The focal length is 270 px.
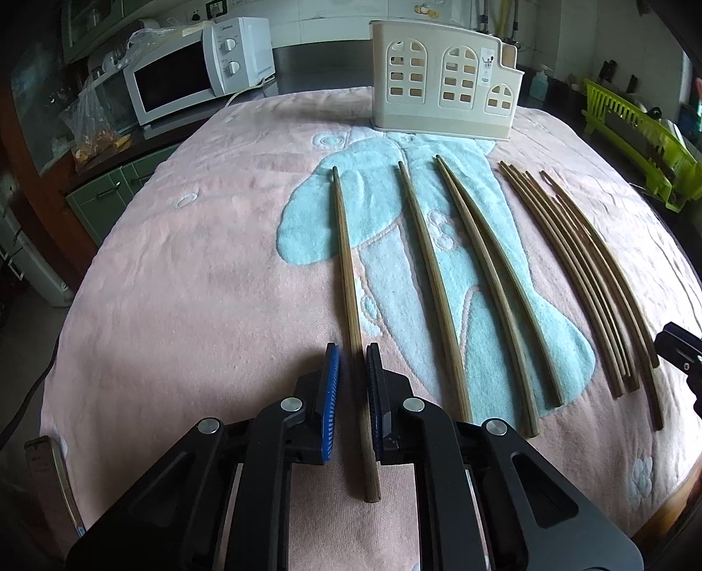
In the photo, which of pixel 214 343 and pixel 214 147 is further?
pixel 214 147

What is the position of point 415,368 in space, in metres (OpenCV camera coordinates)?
(0.032, 0.041, 0.125)

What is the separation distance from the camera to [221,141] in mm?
309

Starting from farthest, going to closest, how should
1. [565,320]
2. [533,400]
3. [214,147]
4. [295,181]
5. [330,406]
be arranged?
[214,147] → [295,181] → [565,320] → [533,400] → [330,406]

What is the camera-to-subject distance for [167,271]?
6.55 inches

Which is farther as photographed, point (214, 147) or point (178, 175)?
point (214, 147)

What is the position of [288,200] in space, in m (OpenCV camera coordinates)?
(-0.050, -0.068, 0.206)

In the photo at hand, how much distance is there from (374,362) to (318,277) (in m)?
0.070

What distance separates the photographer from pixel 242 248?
175mm

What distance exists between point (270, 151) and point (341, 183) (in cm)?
11.5

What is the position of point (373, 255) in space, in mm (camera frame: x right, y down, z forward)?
(14, -19, 169)

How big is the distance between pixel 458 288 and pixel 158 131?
2.687 ft

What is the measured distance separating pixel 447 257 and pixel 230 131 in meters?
0.363

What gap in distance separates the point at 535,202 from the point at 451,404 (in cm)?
19.8

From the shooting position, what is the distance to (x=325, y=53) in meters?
0.741

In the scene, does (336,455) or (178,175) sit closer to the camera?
(336,455)

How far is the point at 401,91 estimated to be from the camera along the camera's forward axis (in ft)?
0.816

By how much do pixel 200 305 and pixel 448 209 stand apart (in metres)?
0.189

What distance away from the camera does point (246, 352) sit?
131mm

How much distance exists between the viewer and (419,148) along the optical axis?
257 millimetres

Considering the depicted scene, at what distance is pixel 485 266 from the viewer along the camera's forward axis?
0.518 feet

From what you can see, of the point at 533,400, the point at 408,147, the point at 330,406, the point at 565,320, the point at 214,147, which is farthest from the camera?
the point at 214,147

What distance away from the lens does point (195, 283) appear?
159 mm
